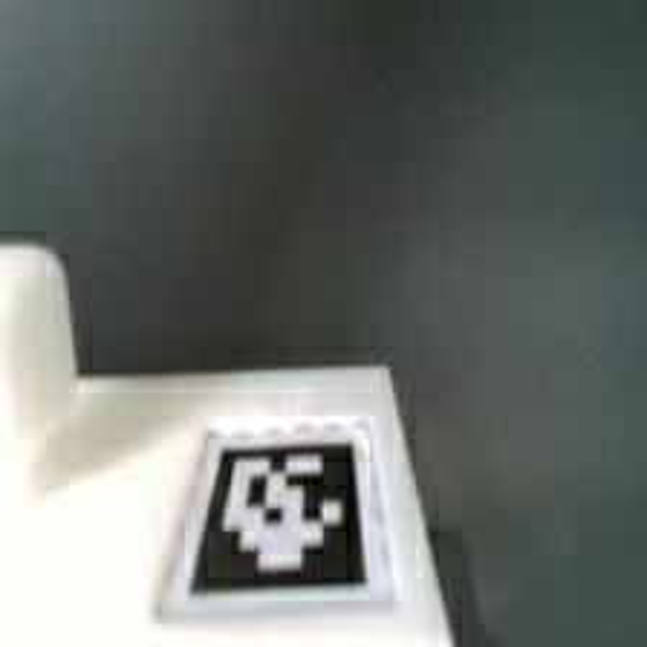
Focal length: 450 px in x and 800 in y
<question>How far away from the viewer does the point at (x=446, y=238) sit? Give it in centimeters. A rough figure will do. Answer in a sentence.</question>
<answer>The range from the camera to the point at (x=446, y=238) is 13 centimeters.</answer>
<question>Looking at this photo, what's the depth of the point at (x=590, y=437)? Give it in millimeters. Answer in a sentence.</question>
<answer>In this image, the depth of the point at (x=590, y=437) is roughly 143 millimeters.</answer>
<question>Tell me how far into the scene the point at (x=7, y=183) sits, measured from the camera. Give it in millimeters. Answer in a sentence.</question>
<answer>The point at (x=7, y=183) appears at a camera distance of 117 millimeters.</answer>
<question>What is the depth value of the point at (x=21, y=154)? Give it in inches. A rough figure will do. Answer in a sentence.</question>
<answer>The point at (x=21, y=154) has a depth from the camera of 5 inches.</answer>
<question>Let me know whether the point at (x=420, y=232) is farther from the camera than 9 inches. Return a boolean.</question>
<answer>False</answer>
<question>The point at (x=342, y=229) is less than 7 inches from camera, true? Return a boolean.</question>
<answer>True</answer>
